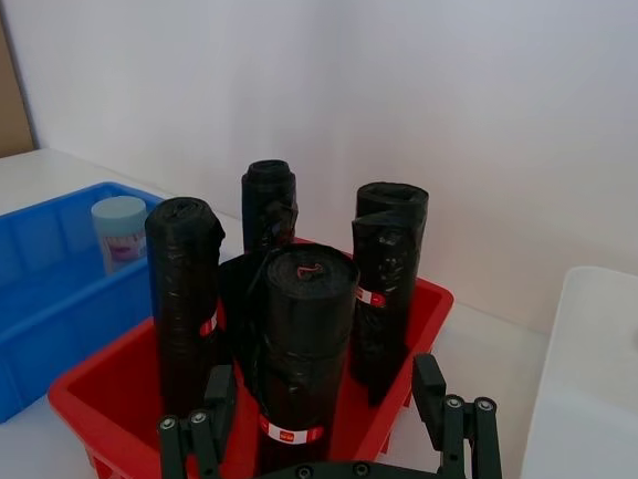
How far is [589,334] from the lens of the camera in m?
0.33

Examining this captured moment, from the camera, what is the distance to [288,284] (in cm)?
19.2

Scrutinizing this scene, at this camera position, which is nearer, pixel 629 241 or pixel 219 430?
pixel 219 430

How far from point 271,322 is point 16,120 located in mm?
770

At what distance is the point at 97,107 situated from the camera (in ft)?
2.14

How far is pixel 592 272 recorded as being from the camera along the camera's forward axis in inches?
12.22

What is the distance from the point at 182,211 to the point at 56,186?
1.663 ft

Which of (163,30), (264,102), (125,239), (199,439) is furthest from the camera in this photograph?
(163,30)

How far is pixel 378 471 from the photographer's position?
11.2 centimetres

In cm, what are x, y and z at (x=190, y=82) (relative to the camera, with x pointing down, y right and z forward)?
(-19.5, -15.9, 53.5)

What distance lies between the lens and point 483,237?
42.1cm

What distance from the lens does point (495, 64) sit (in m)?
0.36

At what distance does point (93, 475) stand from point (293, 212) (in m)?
0.22

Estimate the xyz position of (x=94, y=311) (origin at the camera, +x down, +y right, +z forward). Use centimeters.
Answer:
(5.6, -17.4, 33.3)

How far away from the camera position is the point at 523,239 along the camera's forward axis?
1.316 ft

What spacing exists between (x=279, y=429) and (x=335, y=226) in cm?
31.2

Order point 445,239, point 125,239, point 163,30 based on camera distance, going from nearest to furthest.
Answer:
point 125,239 < point 445,239 < point 163,30

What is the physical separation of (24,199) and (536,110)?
0.64 m

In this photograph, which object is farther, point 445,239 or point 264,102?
point 264,102

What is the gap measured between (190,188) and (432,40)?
0.38 meters

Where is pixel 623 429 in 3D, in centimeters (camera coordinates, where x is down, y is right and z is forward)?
(14.1, 22.5, 32.3)

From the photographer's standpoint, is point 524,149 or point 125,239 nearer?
point 524,149

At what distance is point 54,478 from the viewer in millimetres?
269
